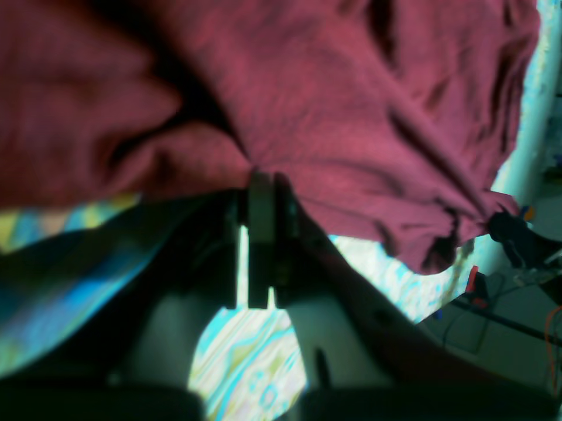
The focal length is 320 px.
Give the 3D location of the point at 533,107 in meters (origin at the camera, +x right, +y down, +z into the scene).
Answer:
(0.497, -0.203, 0.665)

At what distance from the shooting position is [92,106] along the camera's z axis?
8.4cm

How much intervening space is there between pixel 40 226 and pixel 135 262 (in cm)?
3.0

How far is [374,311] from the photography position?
65 mm

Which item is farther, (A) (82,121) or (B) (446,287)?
(B) (446,287)

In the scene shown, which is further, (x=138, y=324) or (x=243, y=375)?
(x=243, y=375)

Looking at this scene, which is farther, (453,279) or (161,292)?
(453,279)

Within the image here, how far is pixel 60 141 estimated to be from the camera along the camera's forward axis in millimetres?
81

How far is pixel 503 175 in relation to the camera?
613 mm

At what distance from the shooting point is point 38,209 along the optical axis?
8.0 centimetres

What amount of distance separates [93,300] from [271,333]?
104 millimetres

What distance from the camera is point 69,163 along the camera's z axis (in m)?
0.084

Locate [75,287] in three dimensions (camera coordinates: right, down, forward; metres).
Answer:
(-0.062, 0.023, 0.090)

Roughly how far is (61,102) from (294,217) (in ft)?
0.232

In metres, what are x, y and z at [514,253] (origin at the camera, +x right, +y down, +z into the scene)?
(0.303, 0.056, 0.435)

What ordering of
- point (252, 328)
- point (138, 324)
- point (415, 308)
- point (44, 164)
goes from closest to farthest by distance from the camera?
point (138, 324) → point (44, 164) → point (252, 328) → point (415, 308)

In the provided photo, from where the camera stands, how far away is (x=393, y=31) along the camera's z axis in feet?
0.600

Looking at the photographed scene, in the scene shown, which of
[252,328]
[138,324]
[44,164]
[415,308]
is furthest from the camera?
[415,308]

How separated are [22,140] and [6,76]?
0.050ft

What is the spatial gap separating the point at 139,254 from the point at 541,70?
794 millimetres

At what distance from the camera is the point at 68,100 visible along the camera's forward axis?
81mm

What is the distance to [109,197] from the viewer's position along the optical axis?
92mm

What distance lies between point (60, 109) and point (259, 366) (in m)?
0.150
